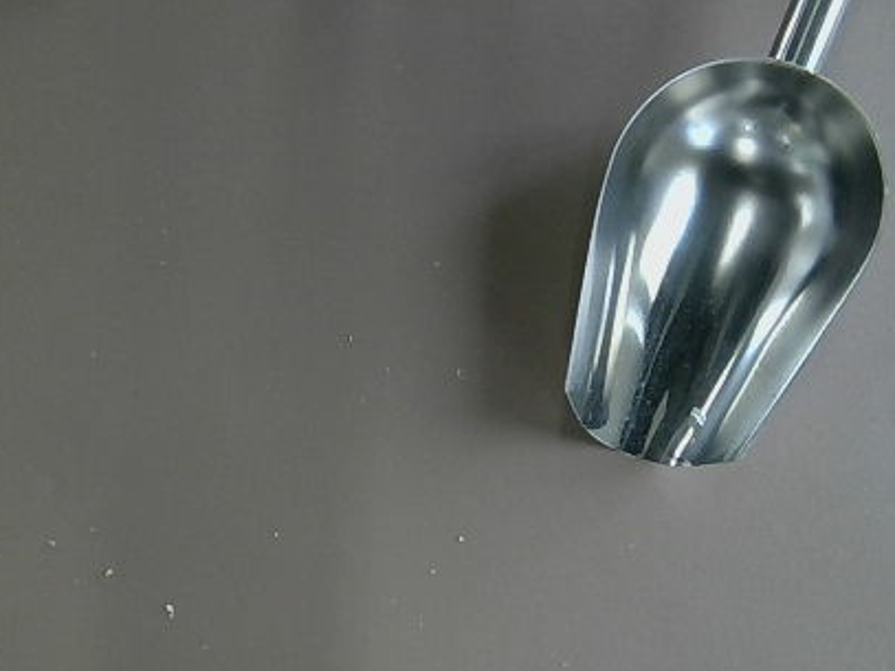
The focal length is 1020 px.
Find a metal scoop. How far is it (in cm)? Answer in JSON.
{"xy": [737, 210], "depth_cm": 37.6}
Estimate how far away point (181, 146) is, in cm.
39.2
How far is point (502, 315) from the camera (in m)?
0.39
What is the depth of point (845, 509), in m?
0.39
